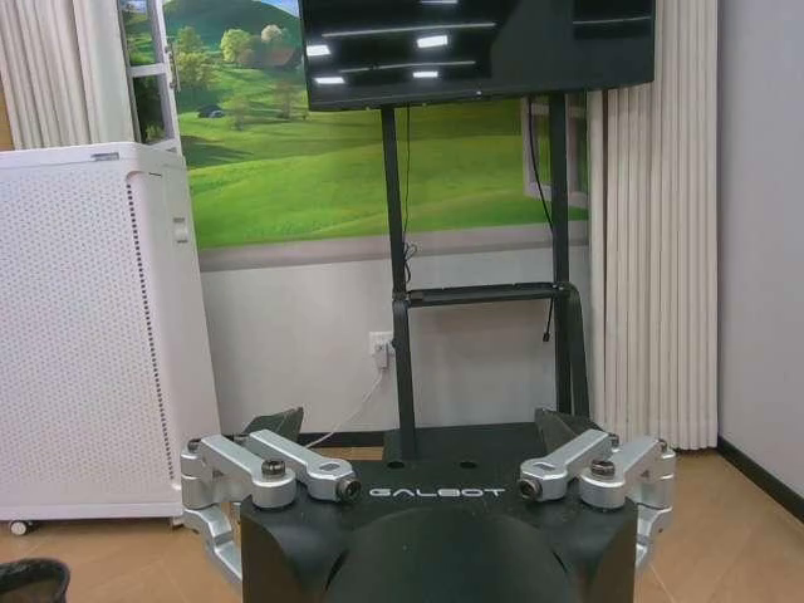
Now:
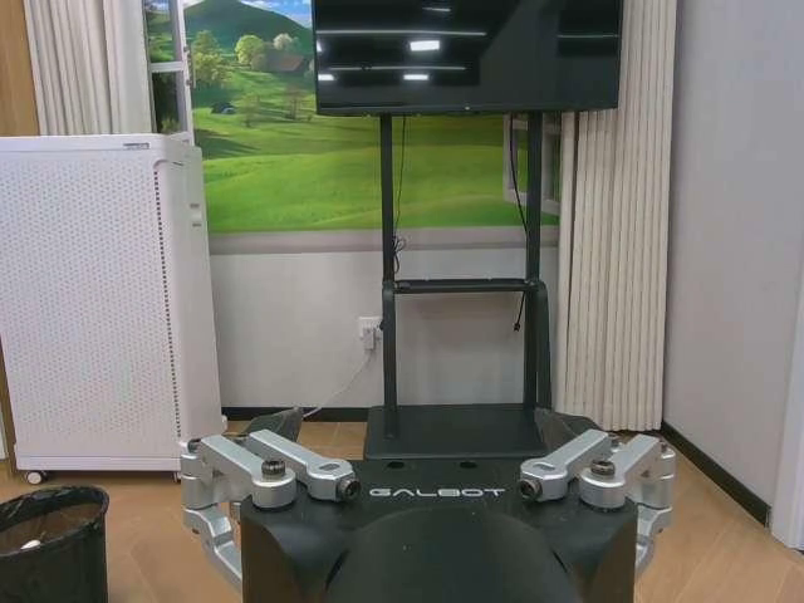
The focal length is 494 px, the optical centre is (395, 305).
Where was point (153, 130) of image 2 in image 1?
[136, 139]
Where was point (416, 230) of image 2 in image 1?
[428, 234]
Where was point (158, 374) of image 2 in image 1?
[145, 411]
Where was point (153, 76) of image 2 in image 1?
[134, 80]
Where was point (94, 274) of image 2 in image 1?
[68, 302]
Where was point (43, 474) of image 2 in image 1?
[28, 523]
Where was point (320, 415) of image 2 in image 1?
[333, 440]
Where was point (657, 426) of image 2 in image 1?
[713, 443]
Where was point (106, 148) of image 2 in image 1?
[72, 161]
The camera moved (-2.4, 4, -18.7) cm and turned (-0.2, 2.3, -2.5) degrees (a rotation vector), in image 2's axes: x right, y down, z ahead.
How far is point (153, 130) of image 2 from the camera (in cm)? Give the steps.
Match in image 1: (136, 139)
Lens distortion: small
Without the rotation = (136, 139) rotated by (0.2, -2.3, 2.5) degrees = (118, 122)
Parallax in x = 118 − 153 = -35 px
Pixels from centre = 118 − 395 = -277 px
Depth = (focal length × move right − pixels from centre × move ahead) / parallax = (494 × (-2.4) − (-277) × (-18.7)) / (-35) = (-1185.6 − 5179.9) / (-35) = -6365.5 / (-35) = 181.9 cm
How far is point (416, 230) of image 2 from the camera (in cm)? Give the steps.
Match in image 1: (428, 234)
Lens distortion: small
Without the rotation = (428, 234) rotated by (0.2, -2.3, 2.5) degrees = (411, 233)
Parallax in x = 411 − 416 = -5 px, too small to triangulate
Depth by eye ≈ 188.4 cm
